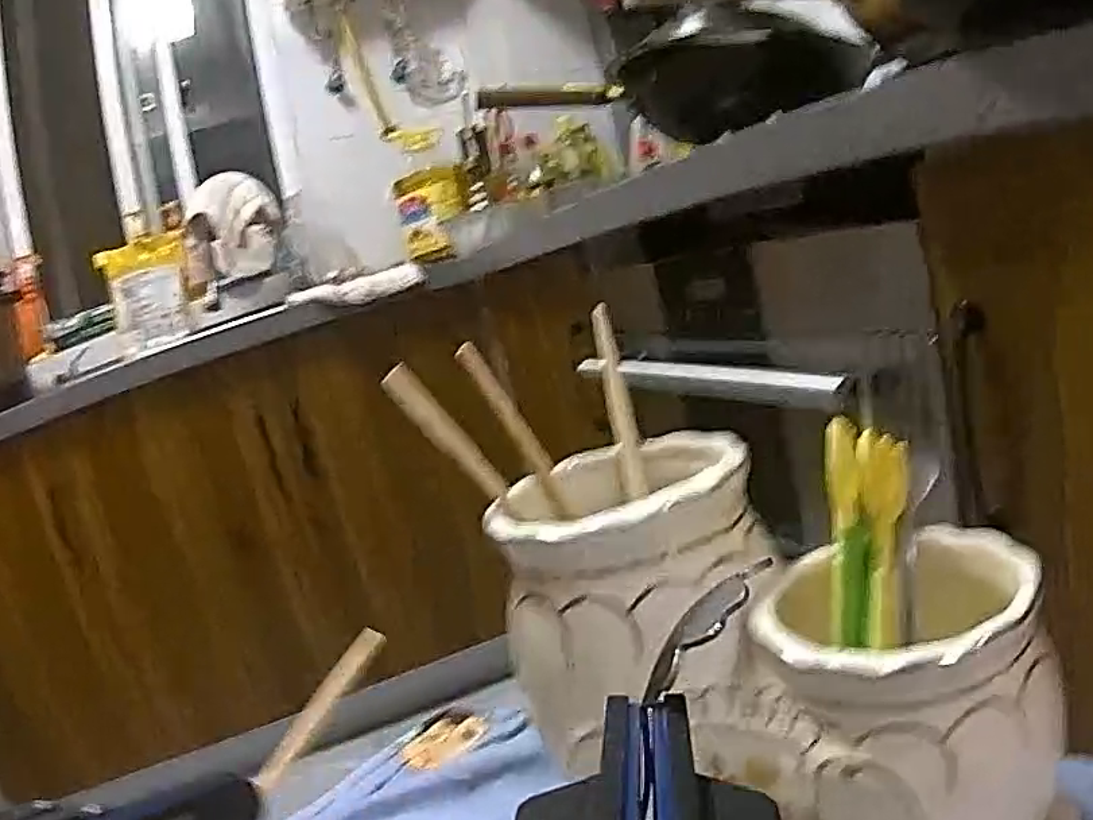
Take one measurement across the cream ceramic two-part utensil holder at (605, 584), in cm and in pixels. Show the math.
Real size: about 8.2 cm
Edges: (508, 635), (773, 561)
Size in pixels = sqrt((773 - 508)^2 + (635 - 561)^2) = 275 px
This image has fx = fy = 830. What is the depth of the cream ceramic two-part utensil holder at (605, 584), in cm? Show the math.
Distance from the camera = focal length * real size / size in pixels = 830 * 8.2 / 275 = 24.7 cm
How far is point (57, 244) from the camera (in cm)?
157.4
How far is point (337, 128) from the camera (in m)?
1.701
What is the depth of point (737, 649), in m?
0.227
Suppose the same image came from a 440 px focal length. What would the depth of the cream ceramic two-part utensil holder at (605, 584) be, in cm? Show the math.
Distance from the camera = focal length * real size / size in pixels = 440 * 8.2 / 275 = 13.1 cm
